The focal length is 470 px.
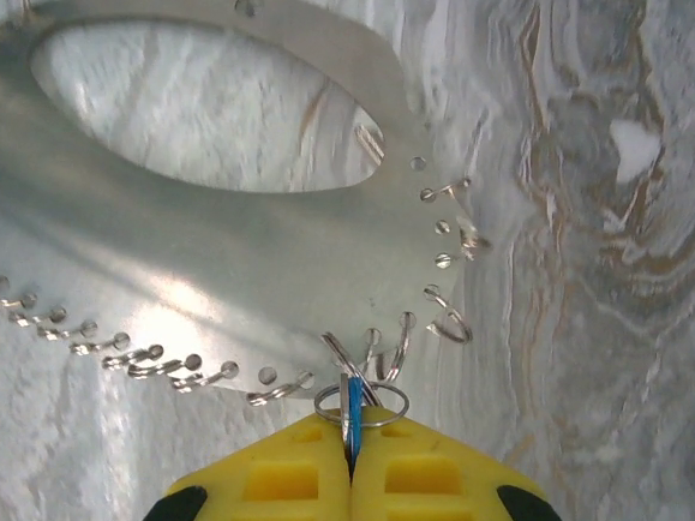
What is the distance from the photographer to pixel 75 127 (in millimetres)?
148

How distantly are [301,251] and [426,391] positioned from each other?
6.1cm

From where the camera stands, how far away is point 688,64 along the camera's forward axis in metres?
0.17

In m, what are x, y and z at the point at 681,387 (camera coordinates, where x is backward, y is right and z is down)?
(-0.160, 0.114, 0.043)

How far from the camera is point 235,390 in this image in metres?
0.15

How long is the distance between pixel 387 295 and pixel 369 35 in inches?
3.44

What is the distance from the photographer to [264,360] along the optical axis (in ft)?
0.47

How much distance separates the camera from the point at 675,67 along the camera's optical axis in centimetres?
16.4

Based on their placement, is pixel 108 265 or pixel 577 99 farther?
pixel 577 99

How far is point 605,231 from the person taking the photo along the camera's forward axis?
0.16 metres

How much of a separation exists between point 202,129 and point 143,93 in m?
0.02

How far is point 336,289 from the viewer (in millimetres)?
146

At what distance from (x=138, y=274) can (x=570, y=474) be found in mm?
154

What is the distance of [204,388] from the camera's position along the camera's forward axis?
0.15 metres

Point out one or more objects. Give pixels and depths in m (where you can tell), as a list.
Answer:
- blue key (355, 406): 0.086 m
- keyring (214, 258)

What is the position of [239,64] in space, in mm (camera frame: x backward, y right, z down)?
(-153, -36, -65)
